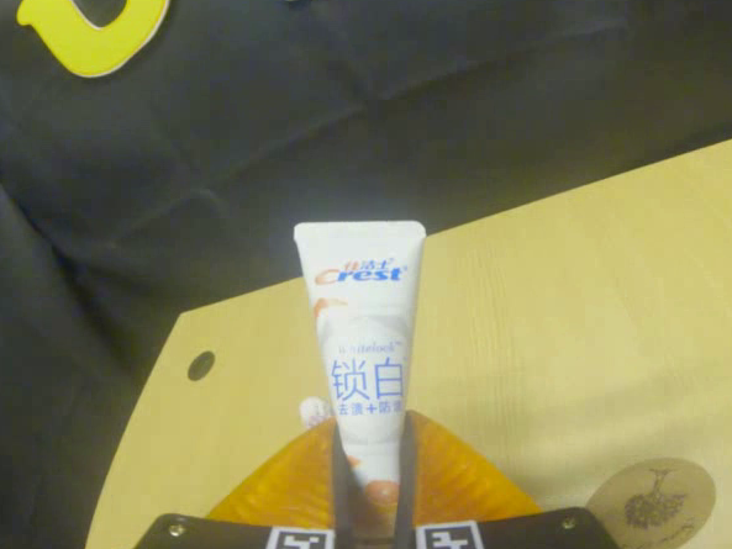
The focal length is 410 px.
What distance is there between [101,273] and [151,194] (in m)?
0.31

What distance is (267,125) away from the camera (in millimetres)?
480

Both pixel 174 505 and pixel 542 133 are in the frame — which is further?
pixel 542 133

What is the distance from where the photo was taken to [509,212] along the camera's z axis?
45.6cm

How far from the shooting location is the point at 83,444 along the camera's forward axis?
1.861 feet

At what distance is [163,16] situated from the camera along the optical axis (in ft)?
1.21

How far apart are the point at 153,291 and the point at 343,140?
55.1 cm

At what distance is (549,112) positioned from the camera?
0.39 m

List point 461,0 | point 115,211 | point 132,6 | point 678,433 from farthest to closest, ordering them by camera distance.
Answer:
point 115,211, point 132,6, point 461,0, point 678,433

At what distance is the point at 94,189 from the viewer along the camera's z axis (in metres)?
0.59

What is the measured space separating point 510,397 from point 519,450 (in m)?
0.05

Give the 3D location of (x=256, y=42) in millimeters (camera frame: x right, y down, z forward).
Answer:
(-138, -323, 396)

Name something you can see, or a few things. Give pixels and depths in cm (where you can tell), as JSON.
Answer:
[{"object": "white toothpaste tube", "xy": [361, 346], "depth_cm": 12.0}, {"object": "coaster", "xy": [648, 510]}]

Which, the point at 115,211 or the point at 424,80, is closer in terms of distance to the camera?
the point at 424,80

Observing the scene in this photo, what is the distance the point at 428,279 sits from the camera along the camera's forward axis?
43.6 cm

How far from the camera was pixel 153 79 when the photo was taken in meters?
0.44

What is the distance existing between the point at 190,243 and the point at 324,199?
0.886 feet

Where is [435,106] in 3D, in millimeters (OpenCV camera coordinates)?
(82, -224, 424)
